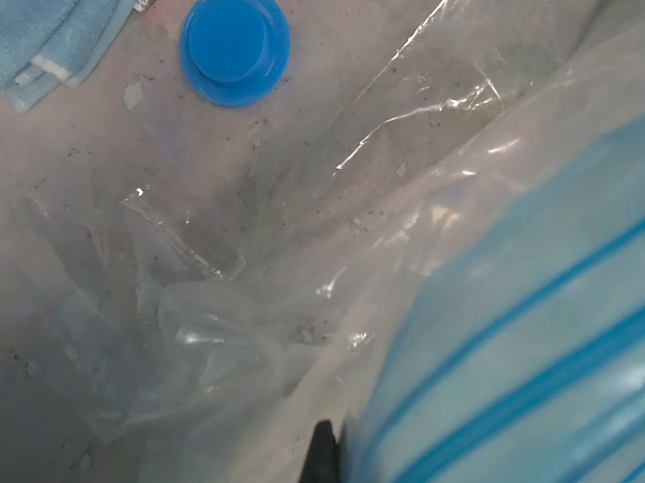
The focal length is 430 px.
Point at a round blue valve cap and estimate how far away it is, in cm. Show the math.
Pixel: (234, 46)
Opposite edges: (182, 28), (286, 62)
Apparent size = sqrt((286 - 182)**2 + (62 - 28)**2) = 109 px
Physical size ~ 4.8 cm
Distance from the camera = focal length * physical size / apparent size = 430 * 4.8 / 109 = 18.9 cm
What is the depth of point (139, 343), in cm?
18.9
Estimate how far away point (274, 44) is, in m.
0.189
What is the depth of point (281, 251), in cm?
19.0
